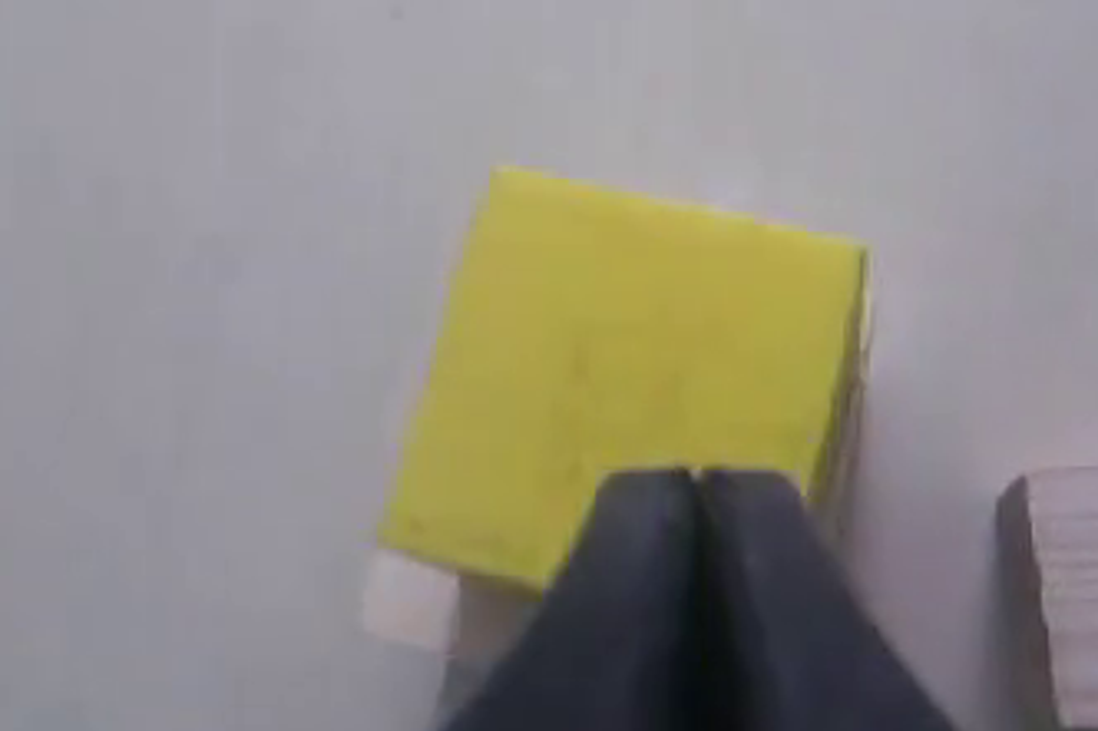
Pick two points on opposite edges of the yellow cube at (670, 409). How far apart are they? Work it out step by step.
True span: about 6.0 cm
Endpoints: (434, 355), (834, 447)
Span in the image = sqrt((834 - 434)^2 + (447 - 355)^2) = 410 px
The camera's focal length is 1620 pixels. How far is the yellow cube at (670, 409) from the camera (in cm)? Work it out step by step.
Distance = focal length * true span / span in the image = 1620 * 6.0 / 410 = 23.7 cm
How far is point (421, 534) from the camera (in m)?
0.233
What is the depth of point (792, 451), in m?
0.232
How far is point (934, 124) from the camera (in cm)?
39.7
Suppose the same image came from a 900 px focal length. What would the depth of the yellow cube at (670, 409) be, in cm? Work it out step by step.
Distance = focal length * true span / span in the image = 900 * 6.0 / 410 = 13.2 cm
